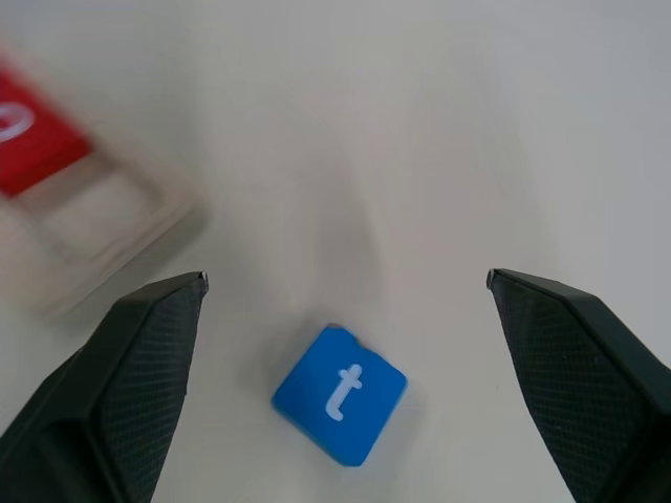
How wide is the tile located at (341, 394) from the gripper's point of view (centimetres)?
~3.3 centimetres
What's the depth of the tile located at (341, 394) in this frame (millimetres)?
~129 millimetres
